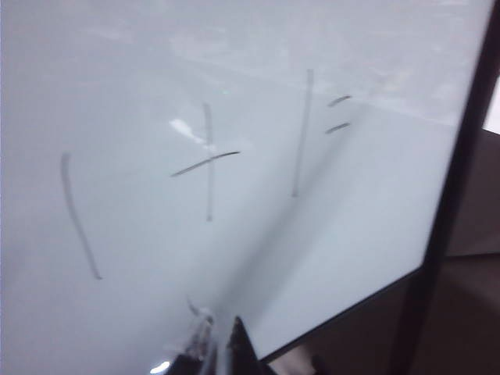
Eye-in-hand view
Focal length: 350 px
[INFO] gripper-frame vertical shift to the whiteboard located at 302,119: Down by 0.9 in.
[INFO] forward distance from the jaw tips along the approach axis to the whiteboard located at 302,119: 10.0 in.
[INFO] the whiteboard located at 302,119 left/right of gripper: Right.
